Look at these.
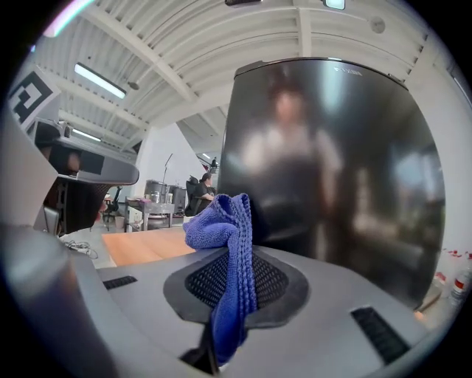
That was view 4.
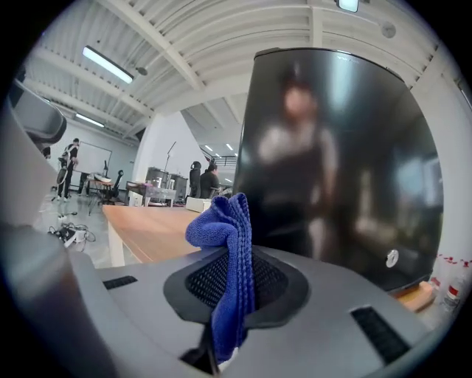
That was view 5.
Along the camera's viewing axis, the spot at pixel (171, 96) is 182.4 centimetres out.
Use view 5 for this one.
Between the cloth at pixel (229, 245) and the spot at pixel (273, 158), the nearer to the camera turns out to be the cloth at pixel (229, 245).
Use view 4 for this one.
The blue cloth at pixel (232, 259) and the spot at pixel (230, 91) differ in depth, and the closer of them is the blue cloth at pixel (232, 259).
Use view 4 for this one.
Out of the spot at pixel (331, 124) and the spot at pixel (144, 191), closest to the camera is the spot at pixel (331, 124).
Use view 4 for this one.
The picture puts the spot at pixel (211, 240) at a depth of 9.8 centimetres.
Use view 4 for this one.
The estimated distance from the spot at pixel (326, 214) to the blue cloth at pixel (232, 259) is 9.3 centimetres.
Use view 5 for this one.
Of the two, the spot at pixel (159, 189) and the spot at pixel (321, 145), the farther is the spot at pixel (159, 189).
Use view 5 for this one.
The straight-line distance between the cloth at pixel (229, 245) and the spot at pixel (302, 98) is 20.1 centimetres.
